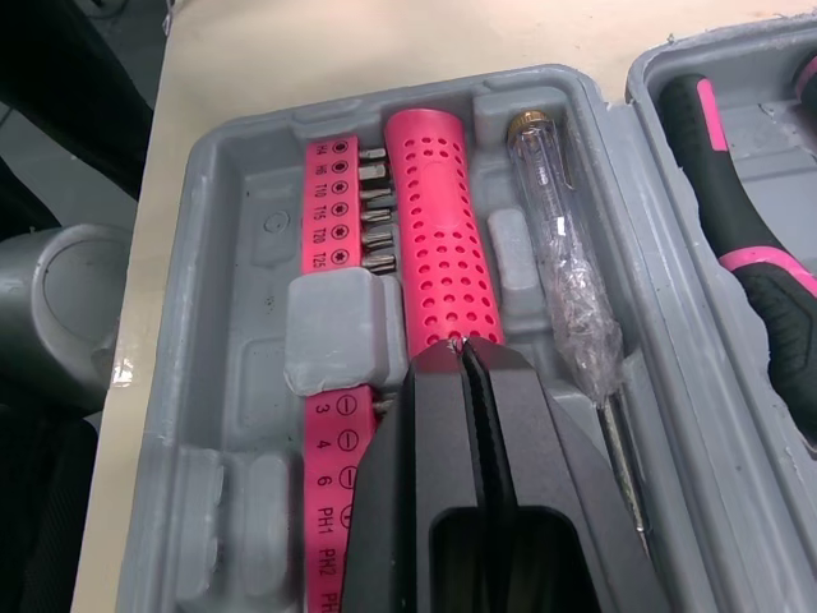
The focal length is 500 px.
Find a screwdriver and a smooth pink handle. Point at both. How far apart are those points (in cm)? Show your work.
Screwdriver: pixel (781, 290), depth: about 10.6 cm
Smooth pink handle: pixel (447, 280), depth: about 11.8 cm
Gap in the image plane: about 7.1 cm
Depth gap = 11.8 - 10.6 = 1.2 cm
Total distance = sqrt(gap in the image plane^2 + depth gap^2) = sqrt(7.1^2 + 1.2^2) = 7.2 cm
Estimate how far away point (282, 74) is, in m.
0.187
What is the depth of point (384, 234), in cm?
13.4
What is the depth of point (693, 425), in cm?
9.5
